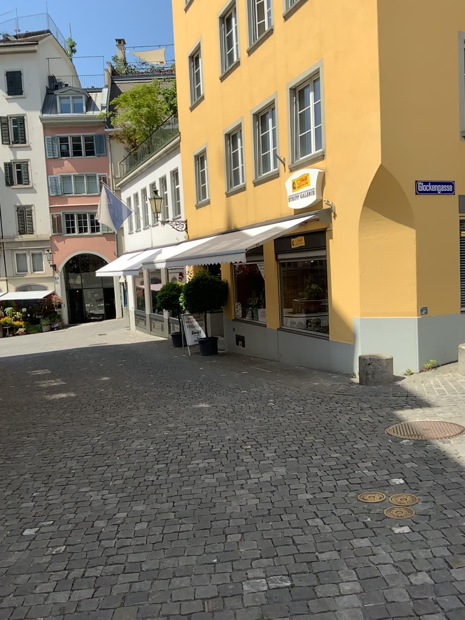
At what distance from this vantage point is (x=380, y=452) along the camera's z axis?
4.39 m

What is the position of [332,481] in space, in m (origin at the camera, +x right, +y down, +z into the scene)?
(0.73, 1.29, 3.82)

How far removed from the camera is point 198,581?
265 cm

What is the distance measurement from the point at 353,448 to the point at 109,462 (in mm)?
2227

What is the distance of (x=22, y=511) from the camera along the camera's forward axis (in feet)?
12.4

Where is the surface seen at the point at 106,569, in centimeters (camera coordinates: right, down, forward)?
(-70, 145, 286)

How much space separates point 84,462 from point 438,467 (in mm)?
3089

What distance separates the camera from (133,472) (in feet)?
14.6

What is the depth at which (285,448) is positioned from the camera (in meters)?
4.70

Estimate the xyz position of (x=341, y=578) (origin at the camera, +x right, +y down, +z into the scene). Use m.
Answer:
(0.53, 1.33, 2.54)

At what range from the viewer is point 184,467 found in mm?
4445

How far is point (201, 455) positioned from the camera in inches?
186

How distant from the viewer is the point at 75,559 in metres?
3.00

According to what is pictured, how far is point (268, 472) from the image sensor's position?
4.14m
